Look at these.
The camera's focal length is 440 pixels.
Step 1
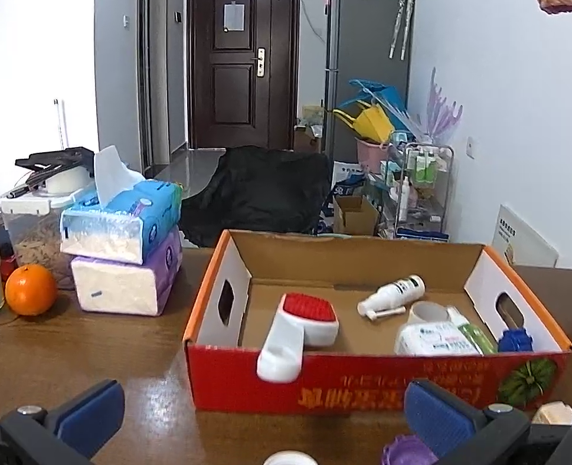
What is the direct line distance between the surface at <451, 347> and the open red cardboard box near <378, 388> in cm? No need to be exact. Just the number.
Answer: 8
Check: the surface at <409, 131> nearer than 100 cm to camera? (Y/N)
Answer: N.
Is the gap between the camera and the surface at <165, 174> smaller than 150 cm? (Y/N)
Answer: N.
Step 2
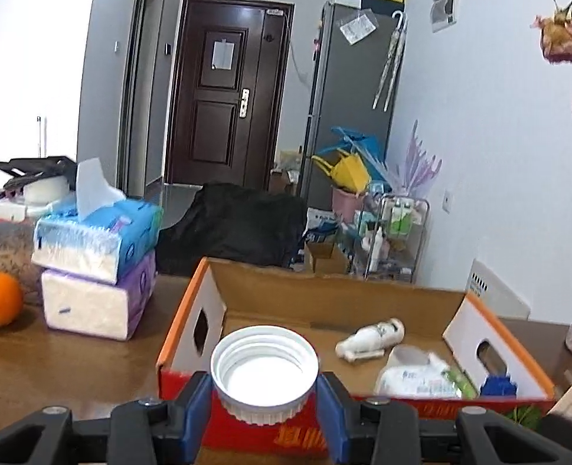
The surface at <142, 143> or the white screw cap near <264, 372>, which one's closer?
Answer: white screw cap near <264, 372>
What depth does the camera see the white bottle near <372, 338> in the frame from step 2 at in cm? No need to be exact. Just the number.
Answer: 46
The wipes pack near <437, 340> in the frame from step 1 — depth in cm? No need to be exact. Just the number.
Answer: 37
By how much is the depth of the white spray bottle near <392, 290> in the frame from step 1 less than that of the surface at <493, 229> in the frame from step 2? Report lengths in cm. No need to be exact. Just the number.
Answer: 94
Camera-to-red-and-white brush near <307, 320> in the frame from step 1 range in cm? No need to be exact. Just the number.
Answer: 35
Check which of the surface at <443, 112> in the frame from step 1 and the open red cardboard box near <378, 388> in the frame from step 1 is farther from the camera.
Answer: surface at <443, 112> in the frame from step 1
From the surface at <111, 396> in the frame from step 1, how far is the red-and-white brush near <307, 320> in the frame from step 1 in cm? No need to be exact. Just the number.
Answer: 25
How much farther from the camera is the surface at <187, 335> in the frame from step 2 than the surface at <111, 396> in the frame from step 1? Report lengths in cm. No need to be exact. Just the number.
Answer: 23
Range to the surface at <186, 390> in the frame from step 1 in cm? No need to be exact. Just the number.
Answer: 36
